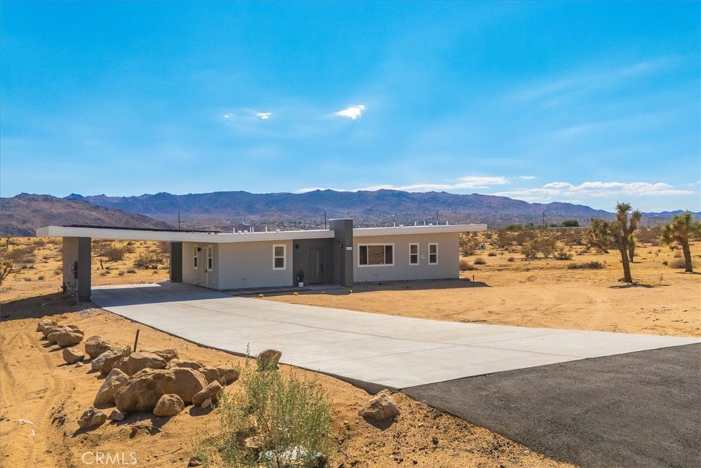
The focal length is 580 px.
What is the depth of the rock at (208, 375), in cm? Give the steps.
Edge pixels: (197, 370), (218, 370)
Actual size ≈ 32.4 cm
Size in the image = 218 - 197 = 21 px
Distance = focal length · actual size / size in the image = 580 · 32.4 / 21 = 894.9 cm
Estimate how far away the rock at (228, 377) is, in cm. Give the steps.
Edge pixels: (219, 373), (240, 373)
Actual size ≈ 32.9 cm
Size in the image = 240 - 219 = 21 px
Distance = focal length · actual size / size in the image = 580 · 32.9 / 21 = 908.7 cm
